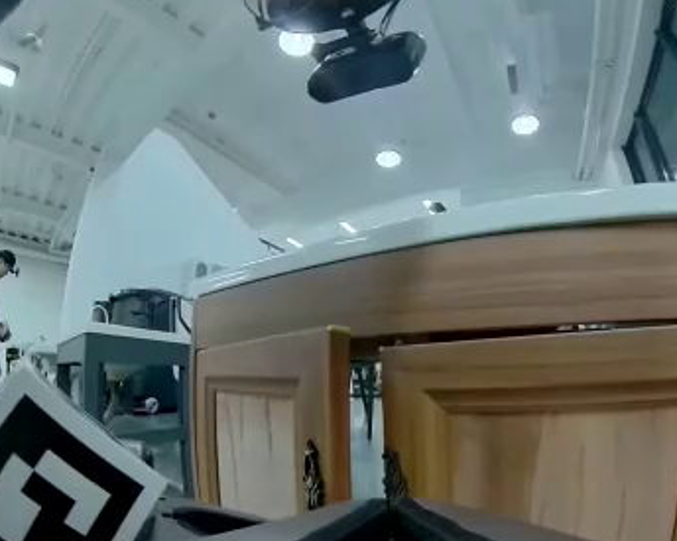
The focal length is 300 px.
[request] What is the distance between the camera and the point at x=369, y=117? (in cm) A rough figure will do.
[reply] The camera is 588 centimeters from the point at x=369, y=117.
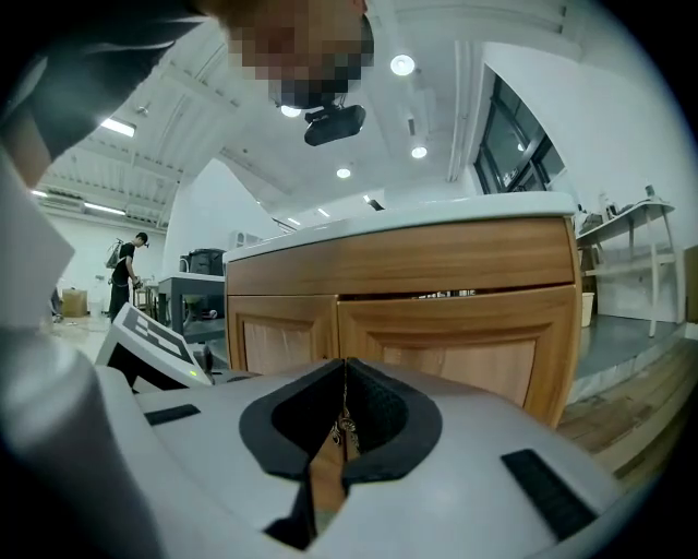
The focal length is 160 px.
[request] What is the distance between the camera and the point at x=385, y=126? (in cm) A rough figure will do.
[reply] The camera is 388 centimeters from the point at x=385, y=126.
